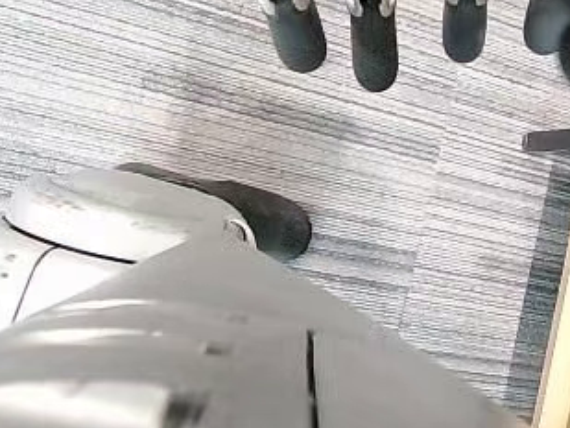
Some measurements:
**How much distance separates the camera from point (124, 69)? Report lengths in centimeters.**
52.6 cm.

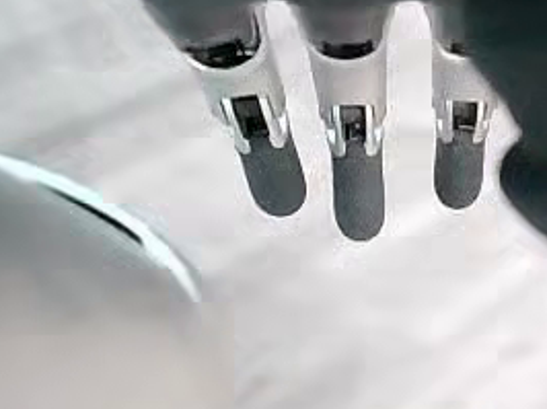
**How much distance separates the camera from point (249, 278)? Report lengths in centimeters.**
55.8 cm.

